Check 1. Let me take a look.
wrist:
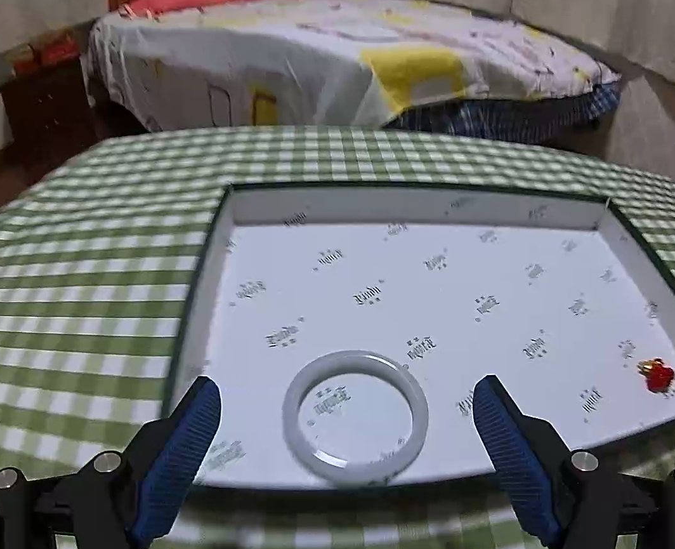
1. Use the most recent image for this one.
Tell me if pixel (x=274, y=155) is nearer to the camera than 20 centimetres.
no
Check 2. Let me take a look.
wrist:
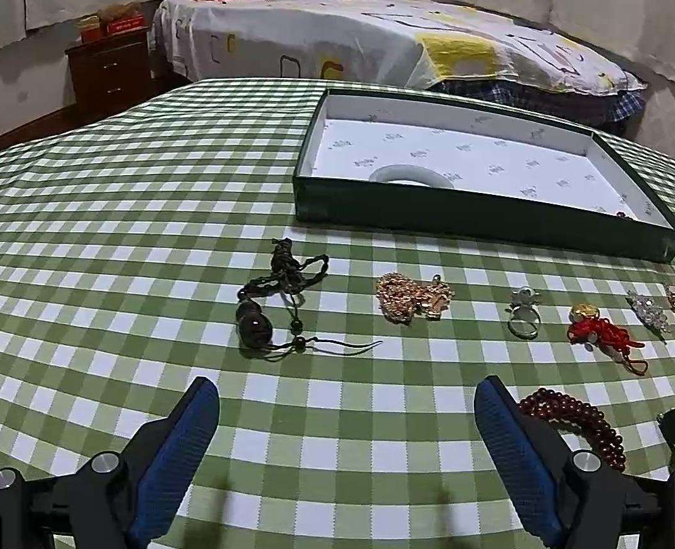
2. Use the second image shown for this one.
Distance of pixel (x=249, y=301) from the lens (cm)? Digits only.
19.3
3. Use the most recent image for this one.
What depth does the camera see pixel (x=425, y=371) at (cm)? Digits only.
17.9
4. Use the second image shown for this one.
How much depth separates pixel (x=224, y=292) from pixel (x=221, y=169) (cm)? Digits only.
10.5
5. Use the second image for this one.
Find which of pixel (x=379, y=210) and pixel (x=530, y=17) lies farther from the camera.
pixel (x=530, y=17)
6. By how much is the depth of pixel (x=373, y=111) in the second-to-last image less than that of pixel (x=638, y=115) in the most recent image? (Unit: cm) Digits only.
80.4
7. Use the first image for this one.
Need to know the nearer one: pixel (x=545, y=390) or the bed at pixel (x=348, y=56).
pixel (x=545, y=390)
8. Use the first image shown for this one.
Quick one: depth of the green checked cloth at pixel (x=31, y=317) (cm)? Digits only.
21.4
